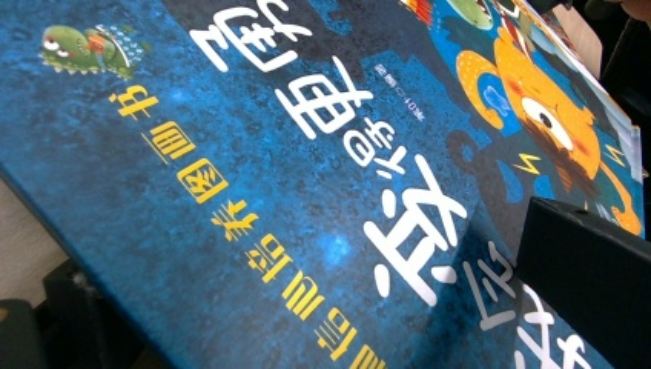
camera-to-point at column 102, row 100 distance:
6.4 centimeters.
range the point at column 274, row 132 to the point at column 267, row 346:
4.5 centimeters.
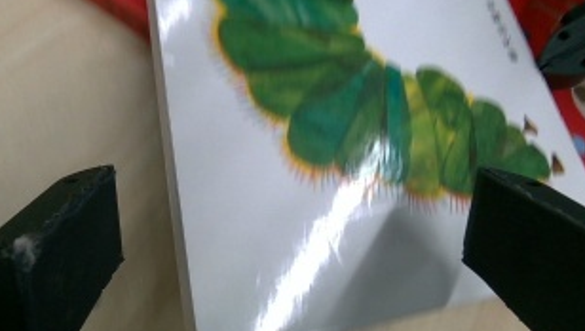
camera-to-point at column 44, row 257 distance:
5.6 centimeters.
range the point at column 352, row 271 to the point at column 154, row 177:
5.9 centimeters.
